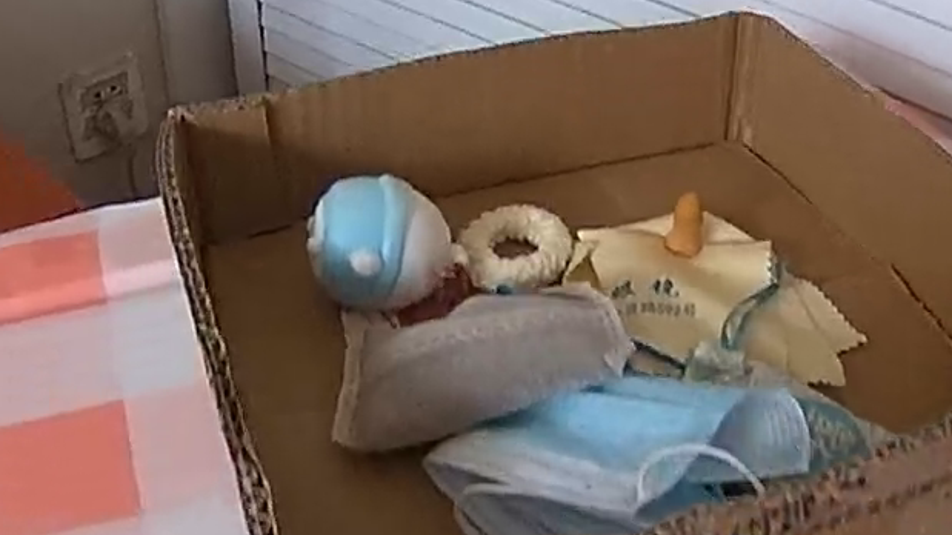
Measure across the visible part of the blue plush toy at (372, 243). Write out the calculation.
Physical size ~ 4.7 cm
Endpoints: (311, 265), (443, 218)
Apparent size = sqrt((443 - 311)**2 + (265 - 218)**2) = 140 px
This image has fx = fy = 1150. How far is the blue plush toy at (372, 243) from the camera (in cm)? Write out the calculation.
Distance = focal length * physical size / apparent size = 1150 * 4.7 / 140 = 38.6 cm
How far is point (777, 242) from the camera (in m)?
0.426
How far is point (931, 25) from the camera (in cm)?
53.5
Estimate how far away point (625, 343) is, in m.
0.332
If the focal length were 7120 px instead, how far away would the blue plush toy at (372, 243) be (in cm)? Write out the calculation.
Distance = focal length * physical size / apparent size = 7120 * 4.7 / 140 = 239.0 cm
